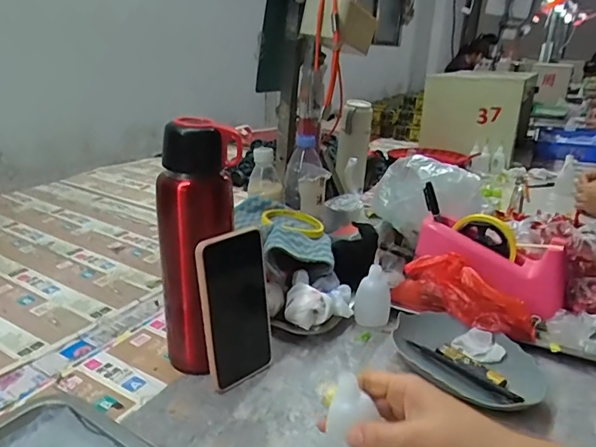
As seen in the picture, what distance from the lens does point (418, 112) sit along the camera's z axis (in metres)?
1.781

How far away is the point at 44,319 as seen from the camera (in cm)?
60.0

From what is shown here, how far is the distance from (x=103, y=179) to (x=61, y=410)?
791 millimetres

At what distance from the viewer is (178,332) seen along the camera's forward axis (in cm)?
51.3

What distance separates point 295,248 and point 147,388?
0.239 m

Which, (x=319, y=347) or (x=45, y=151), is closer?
(x=319, y=347)

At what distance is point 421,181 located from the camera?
2.234ft

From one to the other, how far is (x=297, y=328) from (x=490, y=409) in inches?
8.71

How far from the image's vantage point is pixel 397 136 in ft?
6.093

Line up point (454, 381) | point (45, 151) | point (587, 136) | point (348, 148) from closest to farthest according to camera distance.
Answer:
point (454, 381)
point (348, 148)
point (587, 136)
point (45, 151)

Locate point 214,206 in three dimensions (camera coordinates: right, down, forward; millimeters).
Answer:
(-84, -17, 470)

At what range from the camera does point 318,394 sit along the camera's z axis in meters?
0.488

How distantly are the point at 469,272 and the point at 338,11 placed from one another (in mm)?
436

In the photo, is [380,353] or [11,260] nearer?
[380,353]

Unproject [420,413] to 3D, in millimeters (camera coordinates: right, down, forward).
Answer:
(89, 138, 343)

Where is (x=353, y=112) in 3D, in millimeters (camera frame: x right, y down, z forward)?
(117, -232, 985)

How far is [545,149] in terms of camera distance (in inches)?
60.39

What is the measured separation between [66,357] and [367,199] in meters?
0.749

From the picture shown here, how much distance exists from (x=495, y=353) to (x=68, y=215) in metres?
0.792

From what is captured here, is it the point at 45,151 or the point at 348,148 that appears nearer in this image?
the point at 348,148

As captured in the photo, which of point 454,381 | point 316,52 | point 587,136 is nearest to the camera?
point 454,381

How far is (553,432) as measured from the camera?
17.63 inches

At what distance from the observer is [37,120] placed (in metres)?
1.934
